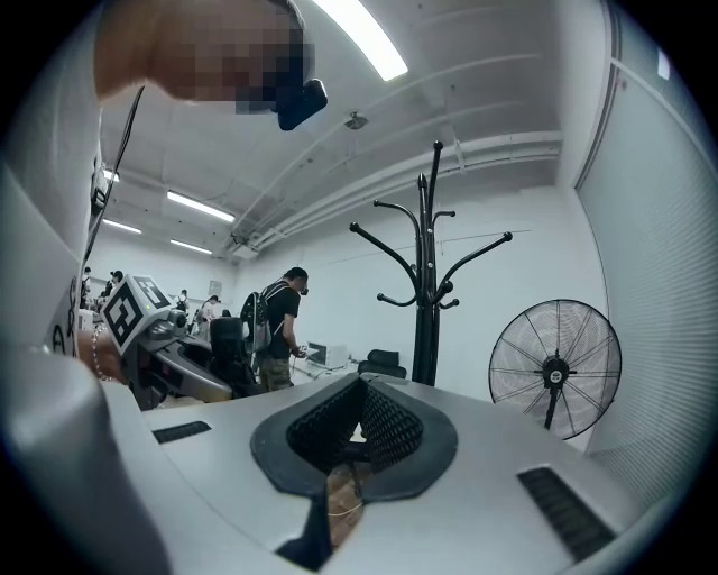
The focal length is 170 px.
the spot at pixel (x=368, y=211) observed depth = 2.32 meters
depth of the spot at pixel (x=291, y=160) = 2.23 meters
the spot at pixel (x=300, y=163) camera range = 2.31 meters
